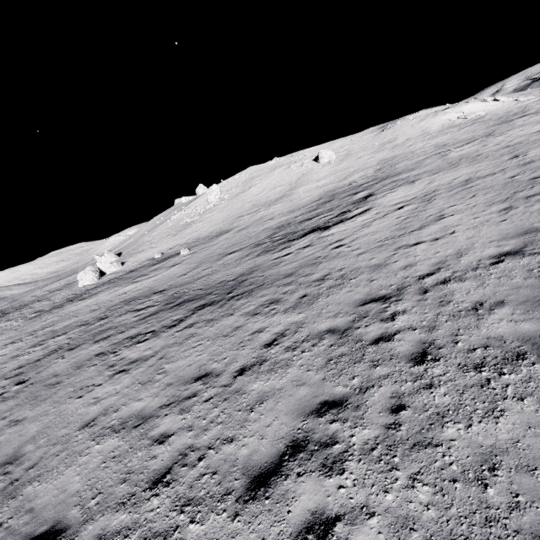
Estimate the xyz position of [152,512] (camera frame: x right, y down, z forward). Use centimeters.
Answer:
(-207, 427, 476)

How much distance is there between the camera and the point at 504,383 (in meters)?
4.61

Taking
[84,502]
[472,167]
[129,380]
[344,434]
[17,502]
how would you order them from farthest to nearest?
[472,167] → [129,380] → [17,502] → [84,502] → [344,434]

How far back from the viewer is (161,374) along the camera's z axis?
8.99 m

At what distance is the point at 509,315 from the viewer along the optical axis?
5941 millimetres

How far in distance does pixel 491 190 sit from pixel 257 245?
14755 millimetres

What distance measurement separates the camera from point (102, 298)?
25.8 metres

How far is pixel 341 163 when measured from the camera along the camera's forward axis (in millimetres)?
46469

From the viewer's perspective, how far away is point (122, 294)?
2370 centimetres

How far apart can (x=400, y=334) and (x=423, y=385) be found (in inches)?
64.7

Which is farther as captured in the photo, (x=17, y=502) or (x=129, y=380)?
(x=129, y=380)

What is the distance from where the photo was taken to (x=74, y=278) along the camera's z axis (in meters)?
49.7

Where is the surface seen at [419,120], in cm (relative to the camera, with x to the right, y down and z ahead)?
(2709, -2709, 4884)

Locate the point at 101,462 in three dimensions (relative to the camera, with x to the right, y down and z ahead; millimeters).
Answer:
(-3935, 4508, 6312)

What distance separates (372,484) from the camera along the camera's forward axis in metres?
3.95

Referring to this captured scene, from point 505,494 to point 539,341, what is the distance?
10.4 ft

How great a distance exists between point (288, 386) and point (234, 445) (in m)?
1.69

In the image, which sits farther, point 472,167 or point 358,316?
point 472,167

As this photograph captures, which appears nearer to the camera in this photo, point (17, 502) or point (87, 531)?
point (87, 531)

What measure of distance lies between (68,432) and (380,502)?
28.4ft

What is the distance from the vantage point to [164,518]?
15.0 feet

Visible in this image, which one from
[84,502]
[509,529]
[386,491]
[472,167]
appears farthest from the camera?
[472,167]

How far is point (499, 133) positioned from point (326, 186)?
18.4m
